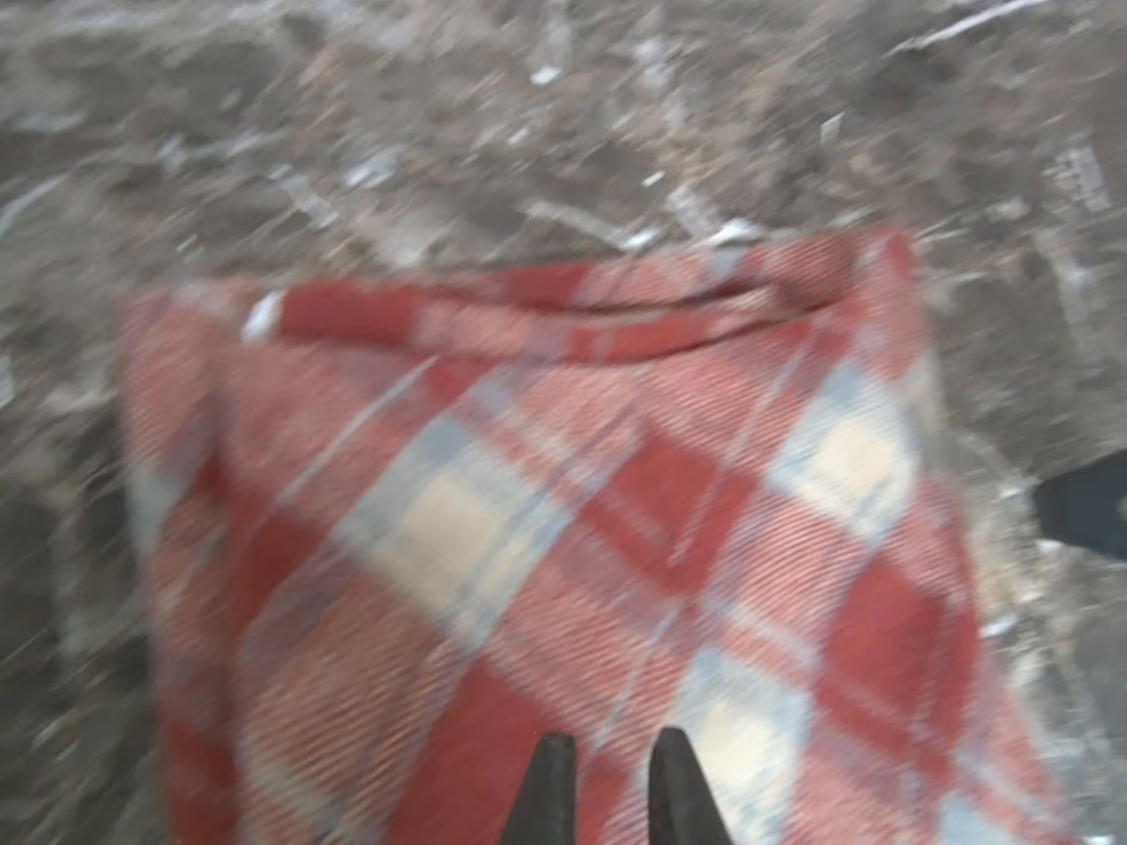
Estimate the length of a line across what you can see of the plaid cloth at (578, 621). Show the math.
True span ~ 23.6 cm
Edge pixels: (155, 655), (973, 590)
Span in the image = sqrt((973 - 155)**2 + (655 - 590)**2) = 821 px
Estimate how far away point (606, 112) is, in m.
0.240
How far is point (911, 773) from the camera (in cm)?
17.5
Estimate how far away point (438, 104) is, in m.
0.217
